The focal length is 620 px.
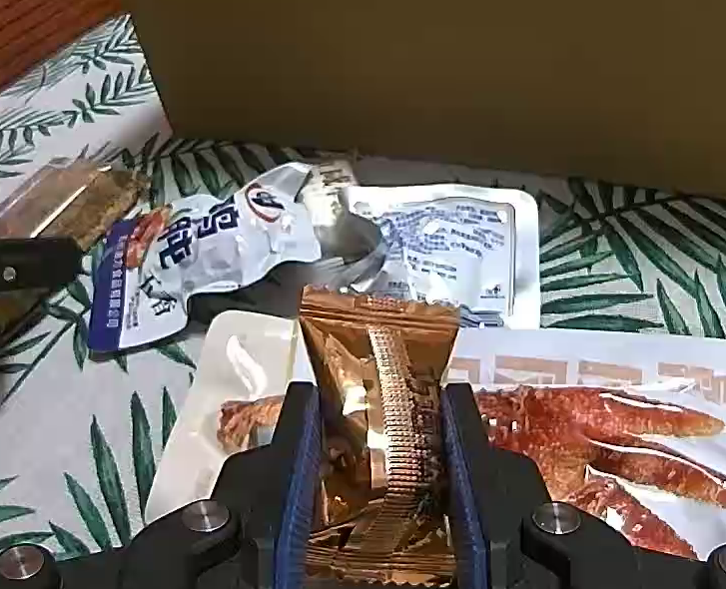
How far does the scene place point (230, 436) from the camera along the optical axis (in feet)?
0.471

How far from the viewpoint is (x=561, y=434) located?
0.415 feet

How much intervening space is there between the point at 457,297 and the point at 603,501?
0.073m

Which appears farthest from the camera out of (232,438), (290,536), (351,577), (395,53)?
(395,53)

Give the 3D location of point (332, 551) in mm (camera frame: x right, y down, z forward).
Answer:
(-6, 49, 110)

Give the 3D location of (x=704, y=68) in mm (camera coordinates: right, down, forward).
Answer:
(107, -69, 162)

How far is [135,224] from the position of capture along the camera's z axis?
0.761 feet

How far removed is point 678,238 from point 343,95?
13.7 cm

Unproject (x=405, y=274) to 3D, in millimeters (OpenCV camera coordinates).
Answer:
(12, -6, 174)

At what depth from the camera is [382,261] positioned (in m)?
0.179

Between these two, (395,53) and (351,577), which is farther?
(395,53)

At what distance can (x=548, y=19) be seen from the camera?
174 millimetres

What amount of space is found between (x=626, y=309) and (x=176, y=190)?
0.187 m

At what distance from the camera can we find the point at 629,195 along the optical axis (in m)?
0.206

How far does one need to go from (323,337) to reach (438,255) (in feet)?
0.208

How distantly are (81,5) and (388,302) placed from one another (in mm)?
962

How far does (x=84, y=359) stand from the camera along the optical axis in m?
0.192

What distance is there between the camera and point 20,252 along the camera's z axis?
0.614ft

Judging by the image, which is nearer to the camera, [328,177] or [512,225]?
[512,225]

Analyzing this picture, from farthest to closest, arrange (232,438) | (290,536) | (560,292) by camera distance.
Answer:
(560,292) → (232,438) → (290,536)

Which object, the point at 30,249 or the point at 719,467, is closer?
the point at 719,467

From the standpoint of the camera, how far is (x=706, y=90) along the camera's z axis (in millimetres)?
167

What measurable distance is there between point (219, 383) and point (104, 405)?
0.043 meters
